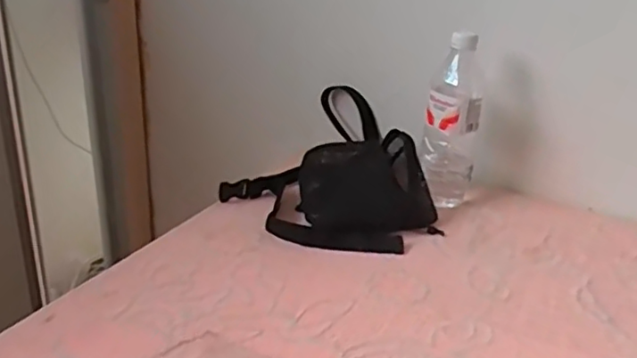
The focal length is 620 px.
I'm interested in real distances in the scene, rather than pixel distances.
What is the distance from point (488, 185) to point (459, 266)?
0.237 metres

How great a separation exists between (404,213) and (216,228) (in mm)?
224

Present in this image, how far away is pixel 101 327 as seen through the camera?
55.9cm

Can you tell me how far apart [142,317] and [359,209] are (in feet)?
0.925

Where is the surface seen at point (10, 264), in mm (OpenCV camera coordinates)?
(-586, 162, 1186)

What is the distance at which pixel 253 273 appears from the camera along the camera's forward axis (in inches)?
25.71

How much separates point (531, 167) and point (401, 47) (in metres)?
0.358

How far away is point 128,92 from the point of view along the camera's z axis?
1152 millimetres

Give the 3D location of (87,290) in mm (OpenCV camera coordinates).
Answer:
(-224, 109, 605)

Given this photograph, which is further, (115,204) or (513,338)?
(115,204)

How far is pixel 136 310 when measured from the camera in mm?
588

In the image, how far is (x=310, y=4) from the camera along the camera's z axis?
1.149 m

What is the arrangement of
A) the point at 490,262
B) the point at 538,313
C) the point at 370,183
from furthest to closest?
1. the point at 370,183
2. the point at 490,262
3. the point at 538,313

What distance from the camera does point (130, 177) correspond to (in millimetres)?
1232

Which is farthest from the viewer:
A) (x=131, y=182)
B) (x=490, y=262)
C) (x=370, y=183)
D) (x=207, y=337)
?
(x=131, y=182)

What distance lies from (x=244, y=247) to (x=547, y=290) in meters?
0.329

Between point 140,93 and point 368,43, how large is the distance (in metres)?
0.427

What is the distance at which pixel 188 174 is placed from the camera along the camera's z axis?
1.246m

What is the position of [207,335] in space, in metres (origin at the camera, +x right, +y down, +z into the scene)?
(-0.099, 0.140, 0.556)

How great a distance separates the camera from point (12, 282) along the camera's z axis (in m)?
1.207

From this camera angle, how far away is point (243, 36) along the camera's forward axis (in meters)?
1.174

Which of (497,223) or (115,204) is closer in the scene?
(497,223)

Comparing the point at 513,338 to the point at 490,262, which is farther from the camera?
the point at 490,262
